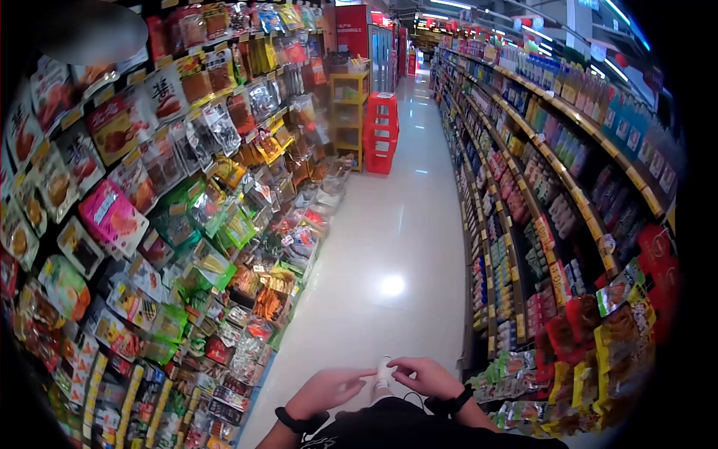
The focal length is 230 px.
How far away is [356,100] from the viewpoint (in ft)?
7.826

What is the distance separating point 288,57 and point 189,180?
1268 mm

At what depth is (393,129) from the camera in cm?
251.0

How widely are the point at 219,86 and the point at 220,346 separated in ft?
5.294

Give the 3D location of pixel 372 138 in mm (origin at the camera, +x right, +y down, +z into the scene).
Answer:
(359, -1009, 2730)

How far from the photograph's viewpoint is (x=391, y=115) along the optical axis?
246.1 cm

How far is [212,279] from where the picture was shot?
3.629 feet

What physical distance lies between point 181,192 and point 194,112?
1.406 ft

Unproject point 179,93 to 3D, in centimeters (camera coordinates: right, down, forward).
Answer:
(-70.5, -54.4, 68.9)

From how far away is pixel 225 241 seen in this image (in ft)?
4.284

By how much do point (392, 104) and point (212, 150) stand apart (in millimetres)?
2086

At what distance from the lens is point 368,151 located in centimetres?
278.2

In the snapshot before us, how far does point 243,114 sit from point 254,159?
37.4cm

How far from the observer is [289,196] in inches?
80.93

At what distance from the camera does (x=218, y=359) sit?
1.171 metres

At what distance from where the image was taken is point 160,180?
806mm

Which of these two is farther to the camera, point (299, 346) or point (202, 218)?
point (299, 346)

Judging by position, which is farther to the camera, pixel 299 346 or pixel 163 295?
pixel 299 346

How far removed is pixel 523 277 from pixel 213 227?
1.676m

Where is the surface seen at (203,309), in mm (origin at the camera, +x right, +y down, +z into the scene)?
(-784, 503, 1039)
